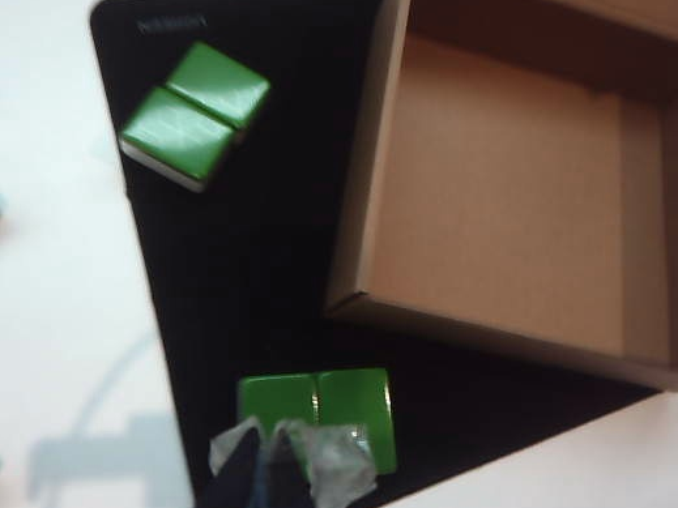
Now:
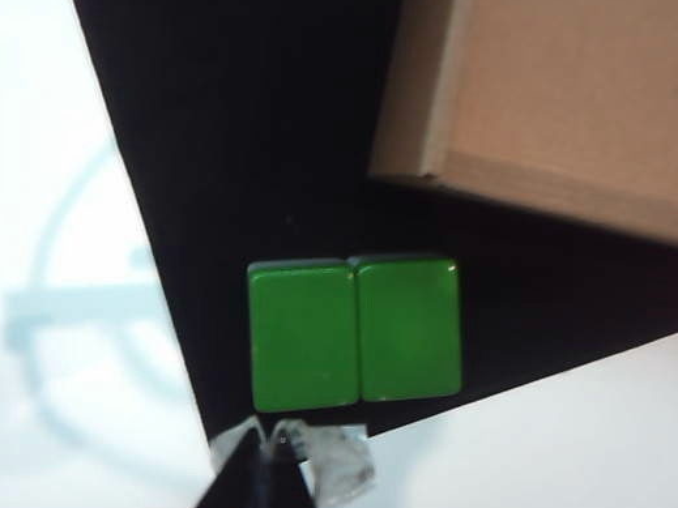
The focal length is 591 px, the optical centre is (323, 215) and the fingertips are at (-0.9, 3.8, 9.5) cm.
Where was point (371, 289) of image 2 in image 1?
[327, 389]
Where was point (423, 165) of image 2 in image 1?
[357, 285]
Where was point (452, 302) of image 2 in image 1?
[386, 400]
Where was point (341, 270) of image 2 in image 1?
[307, 376]
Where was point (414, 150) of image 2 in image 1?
[350, 280]
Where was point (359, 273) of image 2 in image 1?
[319, 378]
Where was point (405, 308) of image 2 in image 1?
[353, 403]
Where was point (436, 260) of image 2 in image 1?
[374, 367]
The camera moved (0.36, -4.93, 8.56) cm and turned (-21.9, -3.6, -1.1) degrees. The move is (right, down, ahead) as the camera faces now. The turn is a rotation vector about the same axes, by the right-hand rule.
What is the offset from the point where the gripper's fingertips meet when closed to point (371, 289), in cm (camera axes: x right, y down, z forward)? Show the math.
In image 1: (327, 389)
Lens distortion: small
With the camera's turn undone = (327, 389) rotated by (21.9, 3.6, 1.1) degrees = (363, 159)
Parallax in y = 159 - 289 = -130 px
Pixels from centre = 159 - 215 = -56 px
Depth = (focal length * move down - pixels from centre * move ahead) / parallax = (591 * (-4.93) - (-56) * 8.56) / (-130) = (-2913.63 - (-479.36)) / (-130) = -2434.27 / (-130) = 18.7 cm
Right of the camera = (x - centre x) * depth / focal length = (371 - 323) * 18.7 / 591 = 1.5 cm
Down from the camera = (y - centre y) * depth / focal length = (289 - 215) * 18.7 / 591 = 2.3 cm
Offset = (right, down, depth) - fingertips = (1.5, 2.3, 18.7) - (-0.9, 3.8, 9.5) = (2.4, -1.5, 9.2) cm
Between the fingers? no
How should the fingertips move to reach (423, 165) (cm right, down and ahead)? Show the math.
In image 1: (357, 285)
Lens distortion: small
With the camera's turn undone = (357, 285) rotated by (21.9, 3.6, 1.1) degrees = (397, 56)
Parallax in y = 56 - 165 = -109 px
Pixels from centre = 56 - 215 = -159 px
Depth = (focal length * move down - pixels from centre * move ahead) / parallax = (591 * (-4.93) - (-159) * 8.56) / (-109) = (-2913.63 - (-1361.04)) / (-109) = -1552.59 / (-109) = 14.2 cm
Right of the camera = (x - centre x) * depth / focal length = (423 - 323) * 14.2 / 591 = 2.4 cm
Down from the camera = (y - centre y) * depth / focal length = (165 - 215) * 14.2 / 591 = -1.2 cm
Offset = (right, down, depth) - fingertips = (2.4, -1.2, 14.2) - (-0.9, 3.8, 9.5) = (3.3, -5.0, 4.7) cm
Between the fingers? no
